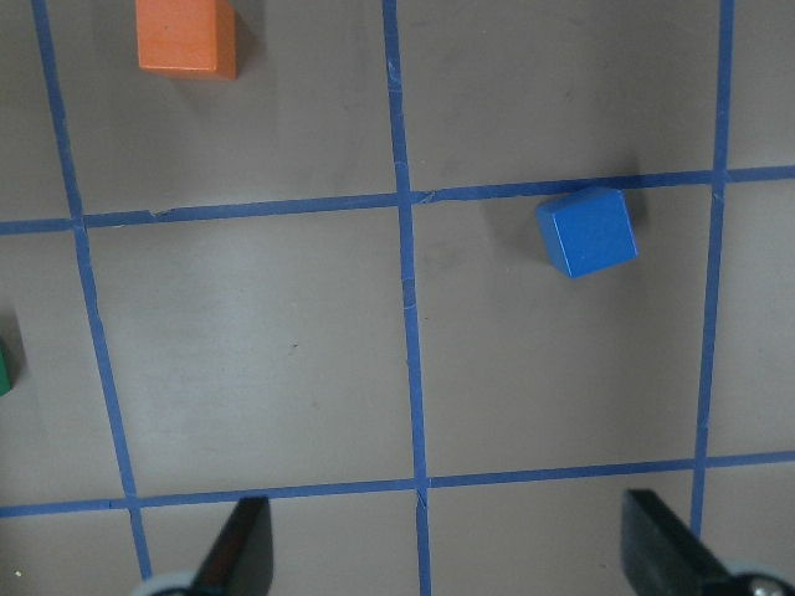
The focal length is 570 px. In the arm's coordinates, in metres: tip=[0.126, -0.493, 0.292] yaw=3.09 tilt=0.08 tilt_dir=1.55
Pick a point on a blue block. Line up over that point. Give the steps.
Blue block: pixel (586, 229)
Spot straight below the gripper: (415, 306)
Gap right in the image ≈ 0.115 m
Gap up in the image ≈ 0.061 m
Image right, in the arm's axes = (cos(yaw), sin(yaw)) = (cos(3.09), sin(3.09)) = (-0.999, 0.052)
Image up, in the arm's axes = (-sin(yaw), cos(yaw)) = (-0.052, -0.999)
Move = gap right * image right + gap up * image up = 0.115 * (-0.999, 0.052) + 0.061 * (-0.052, -0.999) = (-0.118, -0.055) m
New position = tip + move = (0.126, -0.493) + (-0.118, -0.055) = (0.008, -0.548) m
Distance to move = sqrt((-0.118)^2 + (-0.055)^2) = 0.130 m
Lined up to begin with (within 0.02 m)? 0.130 >= 0.02, so no
